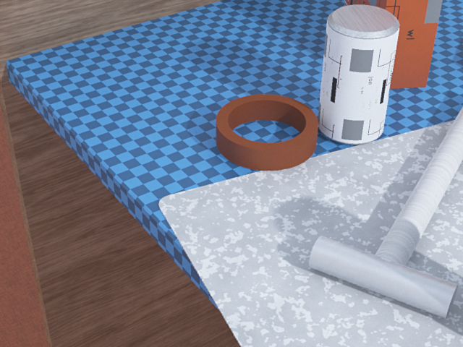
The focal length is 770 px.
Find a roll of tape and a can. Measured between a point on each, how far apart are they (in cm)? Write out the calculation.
Roll of tape: at (265, 151), depth ≈ 70.4 cm
Can: at (357, 73), depth ≈ 70.0 cm
Offset in the image plane ≈ 11.0 cm
Depth offset = 70.4 - 70.0 = 0.4 cm
Straight-line distance = √(offset in the image plane² + depth offset²) = √(11.0² + 0.4²) = 11.0 cm
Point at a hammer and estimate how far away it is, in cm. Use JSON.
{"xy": [401, 241], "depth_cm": 60.3}
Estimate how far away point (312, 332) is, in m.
0.56
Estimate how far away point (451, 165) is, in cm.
68.9
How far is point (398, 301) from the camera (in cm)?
58.1
